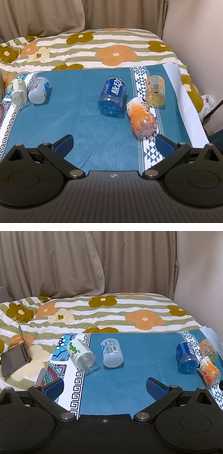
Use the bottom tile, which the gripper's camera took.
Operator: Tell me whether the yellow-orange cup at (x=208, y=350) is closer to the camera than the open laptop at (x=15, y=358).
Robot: yes
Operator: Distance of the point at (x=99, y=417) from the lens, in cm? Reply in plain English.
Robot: In camera coordinates, the point at (x=99, y=417) has a depth of 5.9 centimeters.
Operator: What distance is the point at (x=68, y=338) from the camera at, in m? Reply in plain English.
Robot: Measured from the camera, the point at (x=68, y=338) is 0.500 meters away.
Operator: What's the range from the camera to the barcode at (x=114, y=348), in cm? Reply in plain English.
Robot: Looking through the camera, the barcode at (x=114, y=348) is about 36.6 centimeters away.
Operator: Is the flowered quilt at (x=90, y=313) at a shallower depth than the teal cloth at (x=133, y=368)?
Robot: no
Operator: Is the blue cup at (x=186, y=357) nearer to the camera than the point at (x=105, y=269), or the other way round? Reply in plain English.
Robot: In the comparison between the point at (x=105, y=269) and the blue cup at (x=186, y=357), the closer to the camera is the blue cup at (x=186, y=357).
